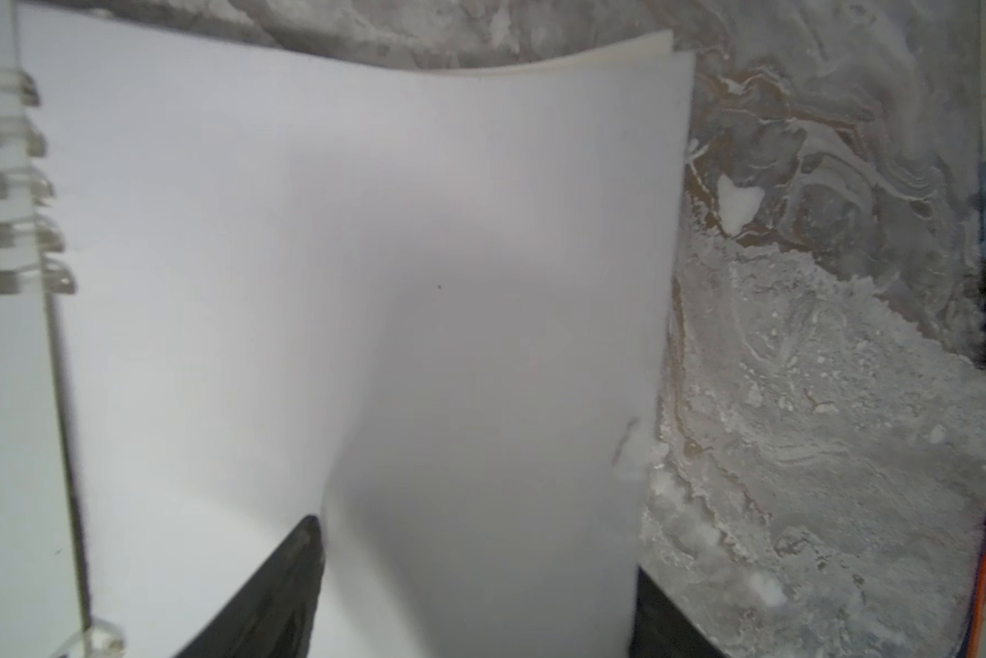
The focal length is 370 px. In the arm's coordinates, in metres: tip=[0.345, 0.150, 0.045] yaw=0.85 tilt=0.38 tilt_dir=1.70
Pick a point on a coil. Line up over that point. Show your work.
Coil: pixel (10, 185)
Going straight down, the gripper lands at: (431, 473)
Gap right in the picture ~ -0.096 m
Gap up in the picture ~ 0.081 m
Picture right, in the arm's axes = (cos(yaw), sin(yaw)) = (cos(0.85), sin(0.85)) = (0.660, 0.751)
Picture up, in the arm's axes = (-sin(yaw), cos(yaw)) = (-0.751, 0.660)
Move = gap right * picture right + gap up * picture up = -0.096 * (0.660, 0.751) + 0.081 * (-0.751, 0.660) = (-0.124, -0.019) m
Target = tip + move = (0.345, 0.150) + (-0.124, -0.019) = (0.221, 0.131) m
Distance to move = sqrt((-0.124)**2 + (-0.019)**2) = 0.125 m
Lined up to begin with (within 0.02 m)? 0.125 >= 0.02, so no
